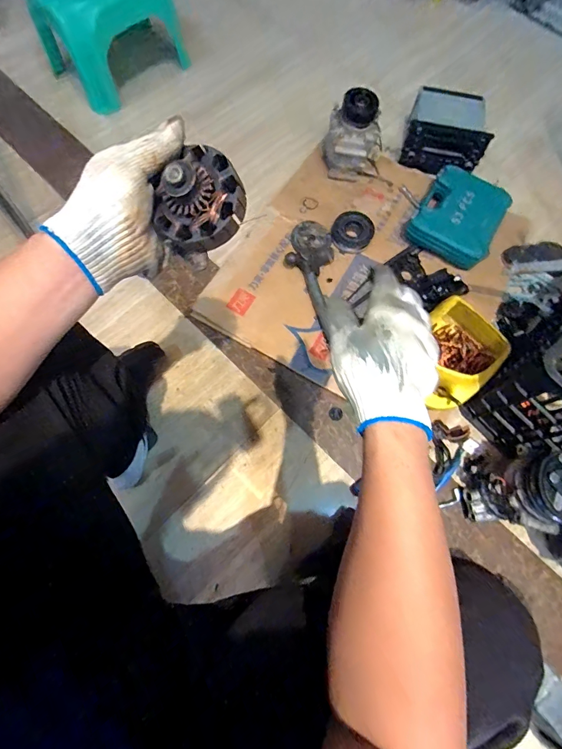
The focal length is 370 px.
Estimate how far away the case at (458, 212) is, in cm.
94.5
